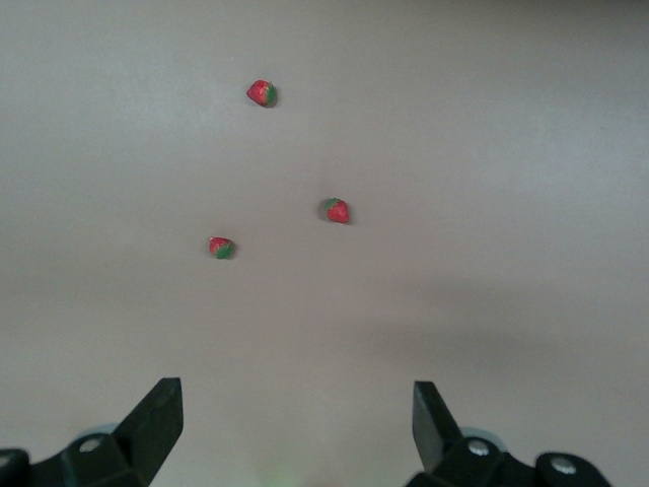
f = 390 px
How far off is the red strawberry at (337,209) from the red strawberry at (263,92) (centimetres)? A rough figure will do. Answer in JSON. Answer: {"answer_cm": 19}
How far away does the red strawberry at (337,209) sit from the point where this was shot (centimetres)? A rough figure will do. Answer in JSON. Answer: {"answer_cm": 56}
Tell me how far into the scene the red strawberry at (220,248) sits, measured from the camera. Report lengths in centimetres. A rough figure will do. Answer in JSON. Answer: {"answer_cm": 57}
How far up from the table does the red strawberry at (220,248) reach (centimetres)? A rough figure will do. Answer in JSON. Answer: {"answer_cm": 2}
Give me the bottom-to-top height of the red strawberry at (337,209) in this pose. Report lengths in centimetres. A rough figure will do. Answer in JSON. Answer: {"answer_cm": 2}
